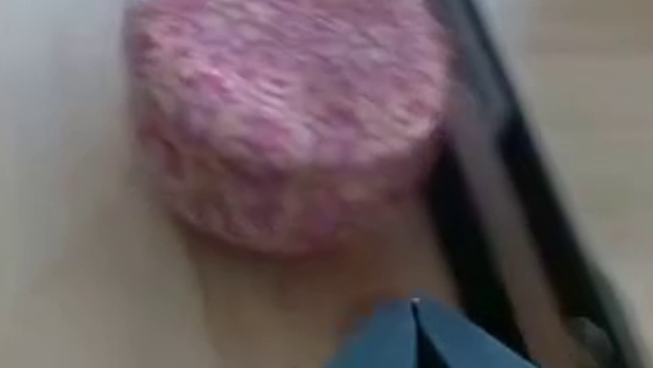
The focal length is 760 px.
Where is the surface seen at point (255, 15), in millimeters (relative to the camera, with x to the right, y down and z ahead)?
(-13, -32, 142)

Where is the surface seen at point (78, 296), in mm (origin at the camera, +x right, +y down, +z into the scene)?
(-47, 22, 145)

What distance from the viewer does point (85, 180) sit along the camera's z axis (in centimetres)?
16.1

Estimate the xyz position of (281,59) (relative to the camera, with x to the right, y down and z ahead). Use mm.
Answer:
(-8, -22, 136)

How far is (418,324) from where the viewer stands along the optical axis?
0.095m

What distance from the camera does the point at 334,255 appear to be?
0.519 ft

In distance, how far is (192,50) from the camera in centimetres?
13.4

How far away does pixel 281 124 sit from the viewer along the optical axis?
127 millimetres

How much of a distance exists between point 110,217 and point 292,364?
0.049m

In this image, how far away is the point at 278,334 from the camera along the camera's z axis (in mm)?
146

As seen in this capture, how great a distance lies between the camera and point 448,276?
0.159 metres

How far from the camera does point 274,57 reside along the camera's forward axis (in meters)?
0.136

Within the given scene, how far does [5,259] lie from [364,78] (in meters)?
0.078

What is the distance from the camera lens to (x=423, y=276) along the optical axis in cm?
15.8
